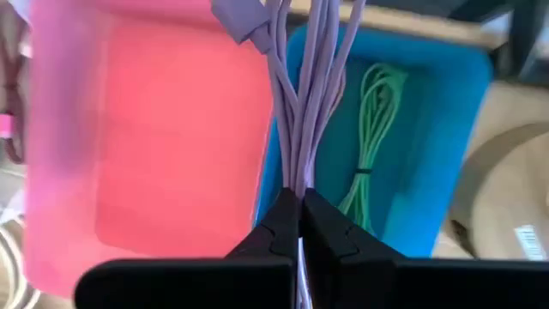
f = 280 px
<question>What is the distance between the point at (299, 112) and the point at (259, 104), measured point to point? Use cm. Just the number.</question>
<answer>15.5</answer>
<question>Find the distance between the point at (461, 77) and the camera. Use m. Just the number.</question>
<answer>0.187</answer>
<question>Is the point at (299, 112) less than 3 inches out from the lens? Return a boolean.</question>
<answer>False</answer>
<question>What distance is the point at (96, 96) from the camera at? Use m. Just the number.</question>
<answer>0.274</answer>
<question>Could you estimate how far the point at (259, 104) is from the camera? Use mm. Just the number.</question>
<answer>255</answer>
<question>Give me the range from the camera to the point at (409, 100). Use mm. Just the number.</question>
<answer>235</answer>
